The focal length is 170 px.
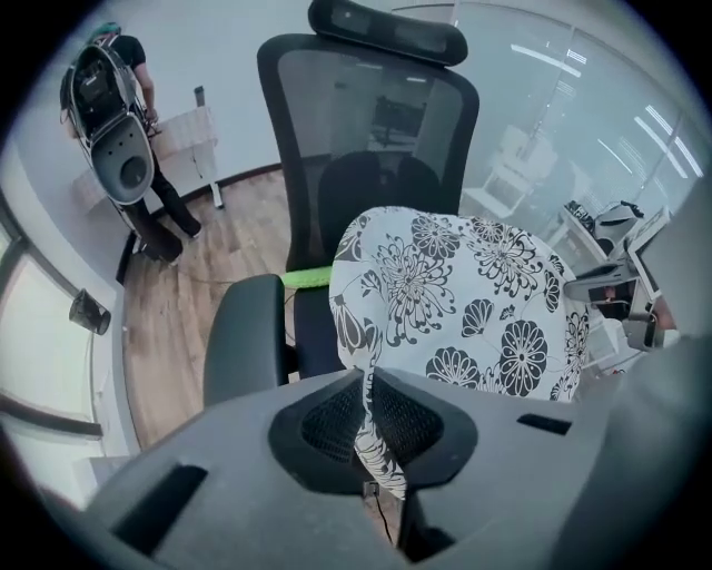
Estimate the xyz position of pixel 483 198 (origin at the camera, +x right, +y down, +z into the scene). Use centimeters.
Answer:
(97.0, -68.9, 108.7)

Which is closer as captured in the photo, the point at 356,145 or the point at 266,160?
the point at 356,145

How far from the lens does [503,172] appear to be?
100.8cm

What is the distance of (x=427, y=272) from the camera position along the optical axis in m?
0.181

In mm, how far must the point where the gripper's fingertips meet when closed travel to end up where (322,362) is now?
236

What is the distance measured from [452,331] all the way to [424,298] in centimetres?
4.5

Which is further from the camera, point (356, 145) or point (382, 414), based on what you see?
point (356, 145)

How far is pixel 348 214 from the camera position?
0.350 meters

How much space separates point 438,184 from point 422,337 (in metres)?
0.399

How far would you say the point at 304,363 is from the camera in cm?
30.2

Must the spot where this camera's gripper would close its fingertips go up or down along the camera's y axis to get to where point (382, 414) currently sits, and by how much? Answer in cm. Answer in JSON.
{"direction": "down", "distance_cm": 2.6}

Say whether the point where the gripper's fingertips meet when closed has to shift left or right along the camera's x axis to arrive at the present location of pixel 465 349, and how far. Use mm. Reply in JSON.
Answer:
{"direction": "right", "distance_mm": 101}

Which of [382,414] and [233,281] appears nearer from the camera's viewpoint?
[382,414]

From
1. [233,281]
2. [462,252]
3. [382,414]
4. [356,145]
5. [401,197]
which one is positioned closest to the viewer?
[382,414]

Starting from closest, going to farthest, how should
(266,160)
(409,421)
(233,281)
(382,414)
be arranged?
1. (409,421)
2. (382,414)
3. (233,281)
4. (266,160)

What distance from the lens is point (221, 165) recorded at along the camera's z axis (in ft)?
4.112

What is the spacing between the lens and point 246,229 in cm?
110.3

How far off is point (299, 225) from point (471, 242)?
12.20 inches

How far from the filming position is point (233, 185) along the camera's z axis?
1452mm

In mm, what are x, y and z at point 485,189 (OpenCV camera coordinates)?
(1160, -893, 1246)

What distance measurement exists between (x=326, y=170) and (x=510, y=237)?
35.1 centimetres

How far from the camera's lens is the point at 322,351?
0.321 m

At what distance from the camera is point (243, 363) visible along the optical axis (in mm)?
134

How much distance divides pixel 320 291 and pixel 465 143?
54.4cm

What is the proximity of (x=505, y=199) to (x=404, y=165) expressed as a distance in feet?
5.042

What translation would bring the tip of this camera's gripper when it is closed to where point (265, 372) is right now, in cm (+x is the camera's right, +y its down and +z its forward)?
(-9.7, 2.7, 2.3)

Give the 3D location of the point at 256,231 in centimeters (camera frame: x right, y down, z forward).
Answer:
(-78.2, -40.2, 110.5)
